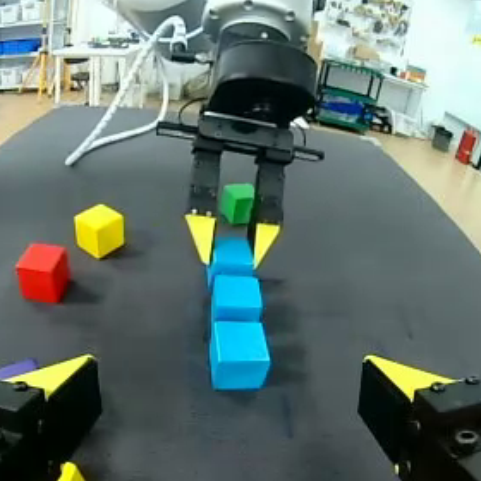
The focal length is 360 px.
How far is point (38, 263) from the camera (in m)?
0.22
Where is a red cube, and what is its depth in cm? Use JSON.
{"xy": [43, 265], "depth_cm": 22.3}
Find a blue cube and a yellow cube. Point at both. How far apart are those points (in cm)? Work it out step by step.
Blue cube: pixel (237, 346), depth ≈ 19.8 cm
Yellow cube: pixel (100, 225), depth ≈ 27.4 cm
Offset across the image ≈ 13.0 cm
Depth offset = 27.4 - 19.8 = 7.6 cm
Straight-line distance = sqrt(offset across the image^2 + depth offset^2) = sqrt(13.0^2 + 7.6^2) = 15.1 cm
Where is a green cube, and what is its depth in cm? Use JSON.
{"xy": [237, 196], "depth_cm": 35.5}
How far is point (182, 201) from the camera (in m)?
0.39
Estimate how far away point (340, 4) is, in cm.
364.8
